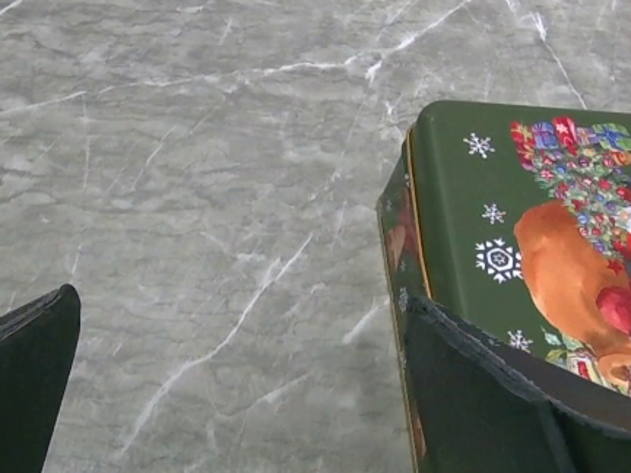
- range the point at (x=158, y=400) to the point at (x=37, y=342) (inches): 4
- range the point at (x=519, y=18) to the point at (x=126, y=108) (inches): 11
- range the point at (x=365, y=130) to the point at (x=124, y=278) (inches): 6
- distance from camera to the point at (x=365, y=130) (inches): 13
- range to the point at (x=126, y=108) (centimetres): 31
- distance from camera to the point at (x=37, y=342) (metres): 0.12
